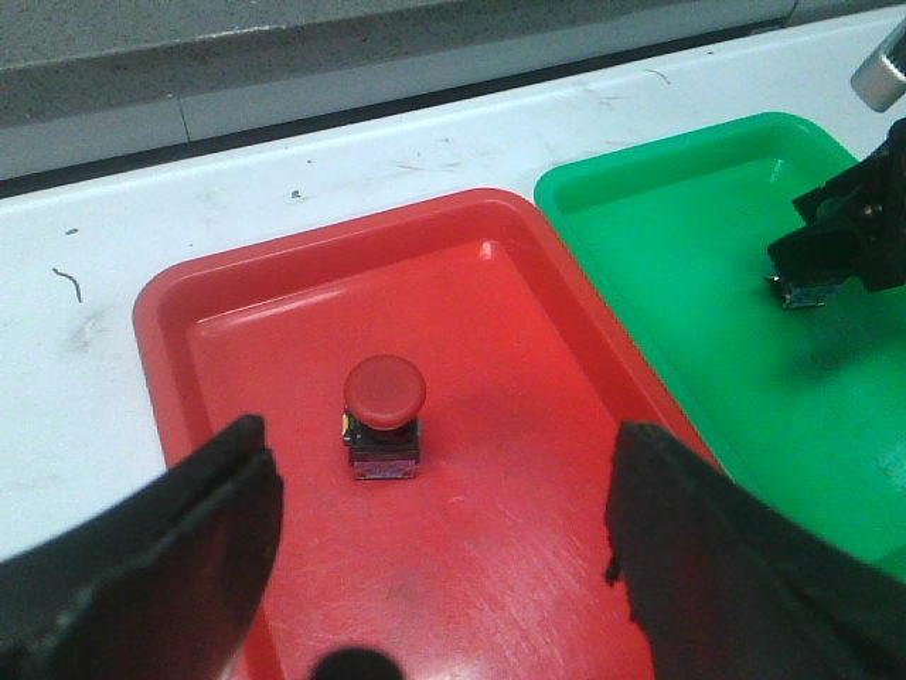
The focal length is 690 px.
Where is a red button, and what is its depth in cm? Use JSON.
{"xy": [385, 388], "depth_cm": 32.2}
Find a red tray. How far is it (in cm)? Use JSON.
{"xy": [463, 567], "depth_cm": 35.1}
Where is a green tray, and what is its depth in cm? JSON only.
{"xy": [794, 395], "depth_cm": 43.3}
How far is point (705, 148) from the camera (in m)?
0.54
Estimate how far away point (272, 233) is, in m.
0.48
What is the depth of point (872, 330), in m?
0.47
